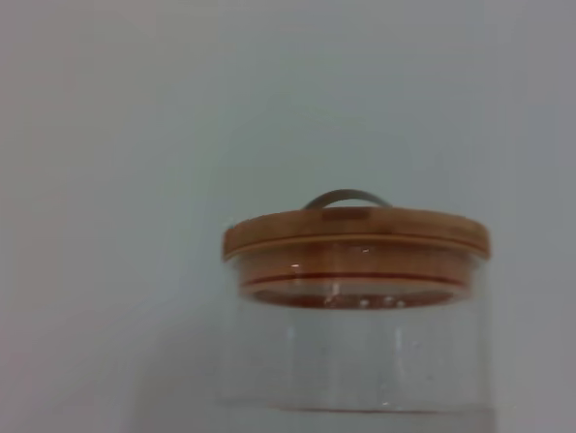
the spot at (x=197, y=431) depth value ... 0.410 metres
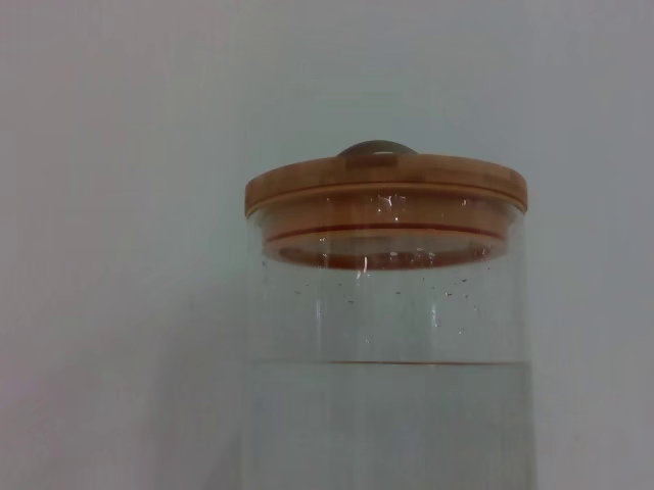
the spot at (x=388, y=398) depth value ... 0.287 metres
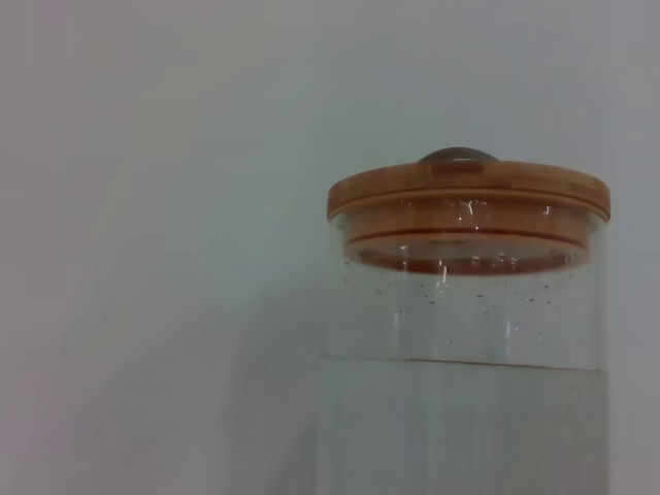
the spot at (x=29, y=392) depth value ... 0.411 metres
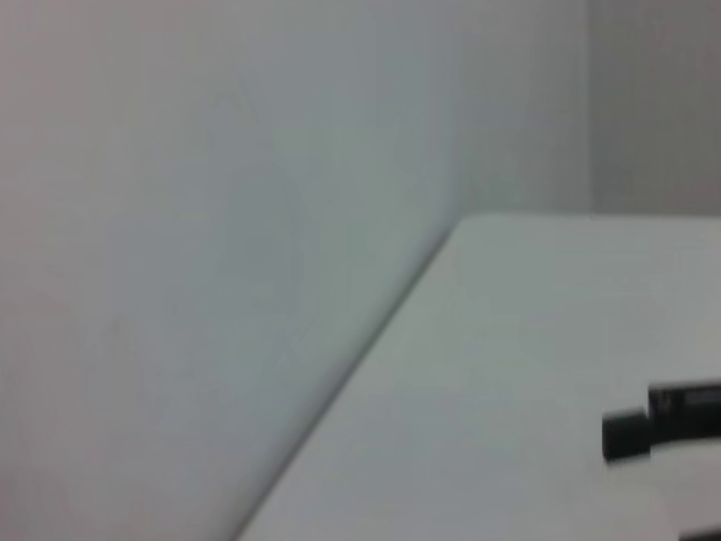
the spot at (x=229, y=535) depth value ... 0.521 metres
